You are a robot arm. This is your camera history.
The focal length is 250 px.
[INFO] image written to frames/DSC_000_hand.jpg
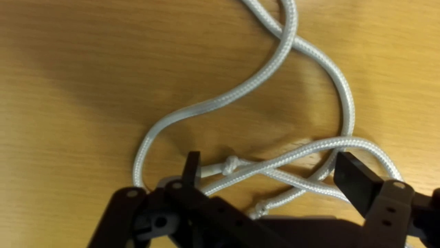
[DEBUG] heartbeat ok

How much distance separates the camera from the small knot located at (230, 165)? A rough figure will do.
17 centimetres
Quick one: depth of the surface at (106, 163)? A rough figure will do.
18 centimetres
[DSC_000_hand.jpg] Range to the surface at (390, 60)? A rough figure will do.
14 centimetres
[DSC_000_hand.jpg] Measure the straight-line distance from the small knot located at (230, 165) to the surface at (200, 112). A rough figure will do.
4 centimetres
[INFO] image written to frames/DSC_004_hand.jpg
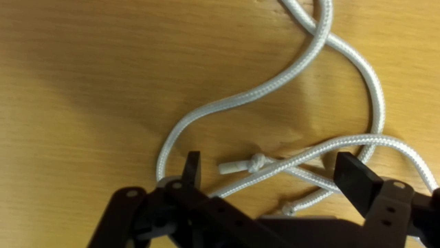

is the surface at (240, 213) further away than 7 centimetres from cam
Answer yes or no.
yes
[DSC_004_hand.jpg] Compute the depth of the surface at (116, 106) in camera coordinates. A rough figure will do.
16 centimetres
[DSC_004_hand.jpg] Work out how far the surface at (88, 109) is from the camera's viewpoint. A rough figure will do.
16 centimetres
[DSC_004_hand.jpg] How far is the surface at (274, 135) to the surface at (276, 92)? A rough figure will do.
3 centimetres
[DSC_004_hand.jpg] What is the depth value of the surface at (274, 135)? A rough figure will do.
16 centimetres
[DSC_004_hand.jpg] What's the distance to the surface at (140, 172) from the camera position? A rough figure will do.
18 centimetres
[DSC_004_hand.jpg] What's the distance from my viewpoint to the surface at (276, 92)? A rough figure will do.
15 centimetres
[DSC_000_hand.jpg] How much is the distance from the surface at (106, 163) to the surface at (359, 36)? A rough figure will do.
18 centimetres
